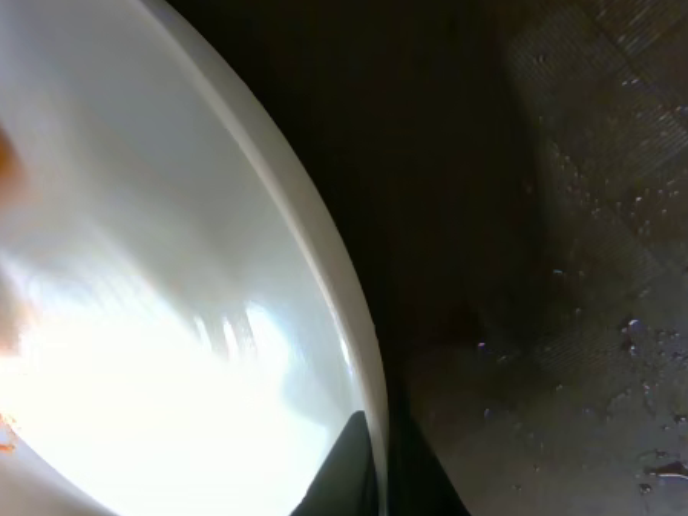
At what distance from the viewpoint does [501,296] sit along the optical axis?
8.2 centimetres

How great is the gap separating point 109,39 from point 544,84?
0.07m

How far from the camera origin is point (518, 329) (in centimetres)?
8.3

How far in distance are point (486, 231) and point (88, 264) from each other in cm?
9.2

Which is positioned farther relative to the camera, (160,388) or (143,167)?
(160,388)

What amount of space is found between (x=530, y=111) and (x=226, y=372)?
0.273 feet

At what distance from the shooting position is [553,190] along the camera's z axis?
2.83 inches

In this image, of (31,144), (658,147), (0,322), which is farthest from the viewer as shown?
(0,322)

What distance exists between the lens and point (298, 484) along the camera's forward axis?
0.394 feet

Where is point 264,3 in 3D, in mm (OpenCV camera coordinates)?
(-13, -41, 81)

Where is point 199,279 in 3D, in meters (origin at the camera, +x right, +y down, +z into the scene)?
(-0.029, 0.004, 0.105)

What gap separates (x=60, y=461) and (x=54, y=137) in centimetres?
11.3

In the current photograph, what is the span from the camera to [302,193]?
0.09 m

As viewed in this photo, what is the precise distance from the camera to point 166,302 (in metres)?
0.11

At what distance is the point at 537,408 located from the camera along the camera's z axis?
87mm

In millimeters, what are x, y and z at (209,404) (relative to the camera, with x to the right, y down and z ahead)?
(-32, 35, 121)

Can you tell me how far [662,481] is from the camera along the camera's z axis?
3.20 inches

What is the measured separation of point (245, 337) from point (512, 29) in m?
0.08

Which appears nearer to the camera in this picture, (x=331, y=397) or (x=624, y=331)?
(x=624, y=331)

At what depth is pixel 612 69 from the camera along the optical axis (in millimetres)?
63

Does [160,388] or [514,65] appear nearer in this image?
[514,65]

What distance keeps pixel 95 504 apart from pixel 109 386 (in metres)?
0.06

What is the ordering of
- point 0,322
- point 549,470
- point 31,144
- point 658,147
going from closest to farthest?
point 658,147, point 549,470, point 31,144, point 0,322
